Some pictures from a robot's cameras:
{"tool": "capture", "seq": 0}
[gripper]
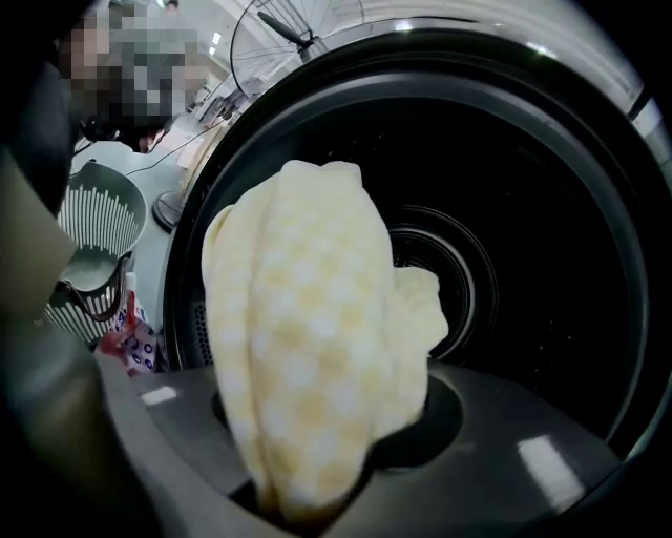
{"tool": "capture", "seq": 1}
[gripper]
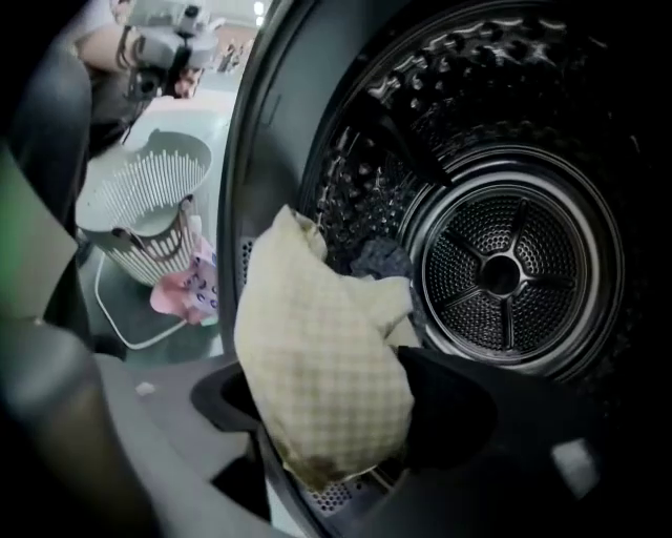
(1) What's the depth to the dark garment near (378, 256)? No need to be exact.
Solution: 36 cm
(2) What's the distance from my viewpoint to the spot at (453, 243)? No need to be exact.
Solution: 34 cm
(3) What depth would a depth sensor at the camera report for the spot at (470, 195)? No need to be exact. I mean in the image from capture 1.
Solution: 29 cm
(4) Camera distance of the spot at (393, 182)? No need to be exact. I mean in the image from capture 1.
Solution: 33 cm
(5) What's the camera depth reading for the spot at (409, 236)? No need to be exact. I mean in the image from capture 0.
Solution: 45 cm
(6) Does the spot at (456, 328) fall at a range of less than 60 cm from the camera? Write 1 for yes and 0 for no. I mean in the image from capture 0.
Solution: 1
